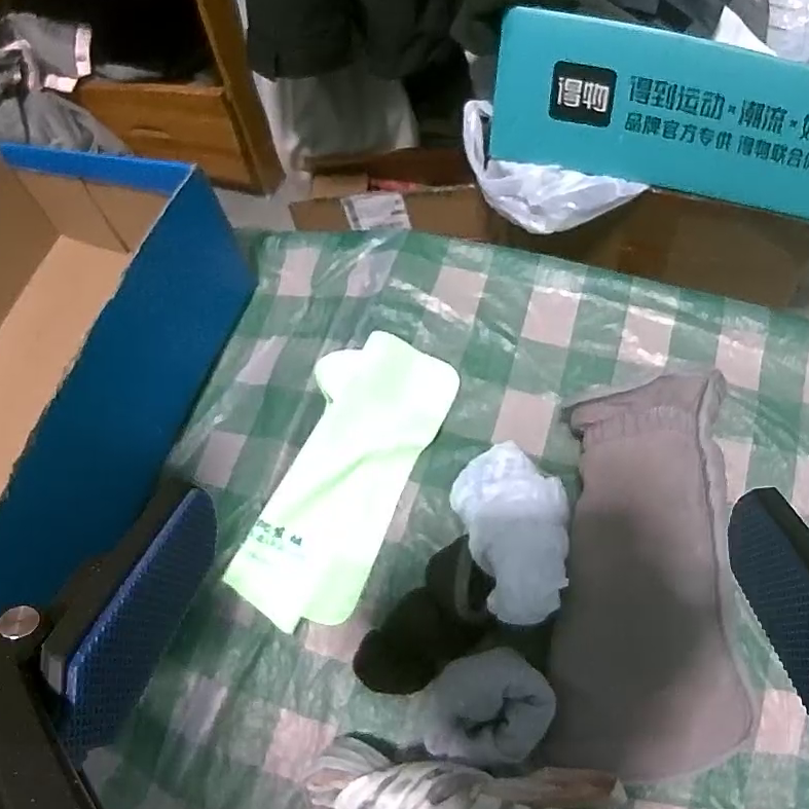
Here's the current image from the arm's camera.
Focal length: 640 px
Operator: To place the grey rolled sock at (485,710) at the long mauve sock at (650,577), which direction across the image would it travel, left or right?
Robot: Right.
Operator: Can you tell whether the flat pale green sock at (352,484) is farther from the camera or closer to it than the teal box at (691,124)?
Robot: Closer.
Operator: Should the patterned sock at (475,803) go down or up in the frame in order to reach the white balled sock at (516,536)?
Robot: Up.
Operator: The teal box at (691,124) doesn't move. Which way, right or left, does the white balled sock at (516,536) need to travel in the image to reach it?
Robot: Right.
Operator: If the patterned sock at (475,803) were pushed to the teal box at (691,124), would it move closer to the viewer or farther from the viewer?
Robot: Farther.
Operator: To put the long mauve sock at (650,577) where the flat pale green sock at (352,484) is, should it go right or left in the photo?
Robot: Left.
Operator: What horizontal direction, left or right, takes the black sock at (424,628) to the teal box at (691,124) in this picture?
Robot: Right.
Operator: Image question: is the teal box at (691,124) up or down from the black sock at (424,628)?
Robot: Up.
